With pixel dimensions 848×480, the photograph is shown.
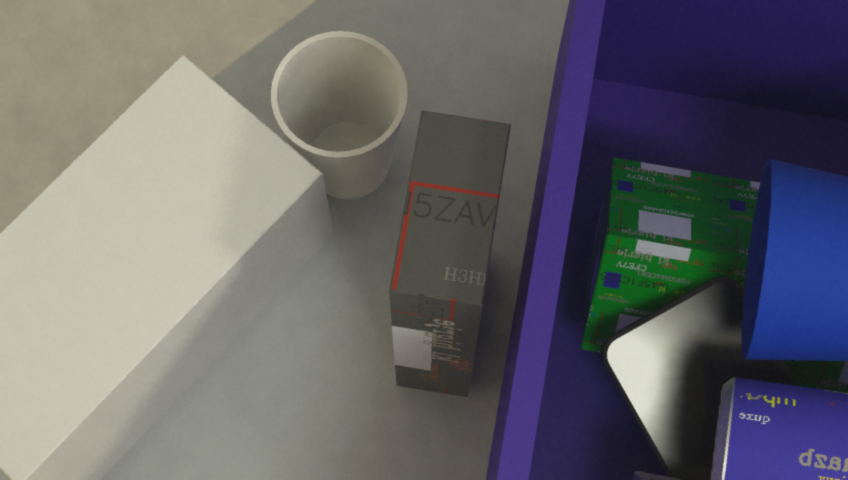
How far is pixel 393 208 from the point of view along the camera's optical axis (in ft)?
2.634

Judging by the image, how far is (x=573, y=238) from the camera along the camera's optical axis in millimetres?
793

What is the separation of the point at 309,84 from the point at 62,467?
23.2cm

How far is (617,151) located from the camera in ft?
2.650

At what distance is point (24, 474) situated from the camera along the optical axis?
2.164 feet

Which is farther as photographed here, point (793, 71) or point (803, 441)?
point (793, 71)

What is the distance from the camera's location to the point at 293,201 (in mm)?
699

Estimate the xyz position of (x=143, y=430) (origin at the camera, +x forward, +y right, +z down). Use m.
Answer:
(0.759, -0.147, 0.100)

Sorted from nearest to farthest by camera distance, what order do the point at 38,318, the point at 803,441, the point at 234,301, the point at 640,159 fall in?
the point at 803,441 → the point at 38,318 → the point at 234,301 → the point at 640,159

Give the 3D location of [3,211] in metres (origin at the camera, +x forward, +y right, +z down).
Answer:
(1.616, -0.468, -0.032)

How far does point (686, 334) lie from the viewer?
2.257 feet

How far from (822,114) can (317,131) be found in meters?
0.282

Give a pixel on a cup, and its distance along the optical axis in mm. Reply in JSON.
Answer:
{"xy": [342, 108], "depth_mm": 800}

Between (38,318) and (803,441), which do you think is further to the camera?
(38,318)

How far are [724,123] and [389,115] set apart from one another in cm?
19.1

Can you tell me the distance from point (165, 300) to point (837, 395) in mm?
307

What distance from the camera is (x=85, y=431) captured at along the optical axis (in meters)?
0.682

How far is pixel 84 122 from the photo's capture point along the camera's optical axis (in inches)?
64.88
